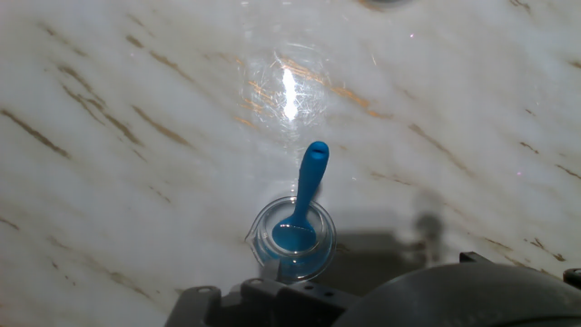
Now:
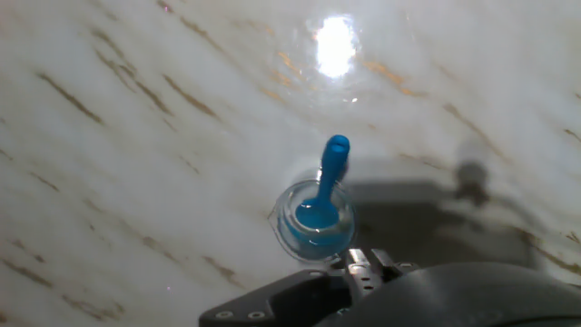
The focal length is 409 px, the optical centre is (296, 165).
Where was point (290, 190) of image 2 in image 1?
[266, 211]
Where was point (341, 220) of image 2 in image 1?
[318, 241]
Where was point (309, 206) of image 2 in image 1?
[286, 225]
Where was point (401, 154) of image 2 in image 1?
[373, 174]
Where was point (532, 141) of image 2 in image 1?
[492, 155]
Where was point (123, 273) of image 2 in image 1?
[89, 316]
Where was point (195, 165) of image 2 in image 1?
[167, 196]
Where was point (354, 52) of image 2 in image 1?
[322, 79]
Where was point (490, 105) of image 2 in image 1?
[451, 124]
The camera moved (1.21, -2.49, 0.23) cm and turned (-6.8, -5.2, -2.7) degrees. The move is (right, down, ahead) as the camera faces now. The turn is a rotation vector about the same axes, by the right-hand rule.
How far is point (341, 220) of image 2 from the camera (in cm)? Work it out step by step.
Match in image 1: (318, 241)
Lens distortion: small
Corrected for the turn = (318, 241) rotated by (6.8, 5.2, 2.7) degrees = (352, 194)
Disparity in y = 194 − 220 = -26 px
Pixels from centre = 194 − 165 = 29 px
Depth = (focal length × move down − pixels from centre × move ahead) ÷ disparity = (409 × (-2.49) − 29 × 0.23) ÷ (-26) = (-1018.41 − 6.67) ÷ (-26) = -1025.08 ÷ (-26) = 39.4 cm
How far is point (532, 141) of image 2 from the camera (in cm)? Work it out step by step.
Match in image 1: (492, 155)
Lens distortion: small
Corrected for the turn = (492, 155) rotated by (6.8, 5.2, 2.7) degrees = (543, 115)
Disparity in y = 115 − 141 = -26 px
Pixels from centre = 115 − 165 = -50 px
Depth = (focal length × move down − pixels from centre × move ahead) ÷ disparity = (409 × (-2.49) − (-50) × 0.23) ÷ (-26) = (-1018.41 − (-11.5)) ÷ (-26) = -1006.91 ÷ (-26) = 38.7 cm
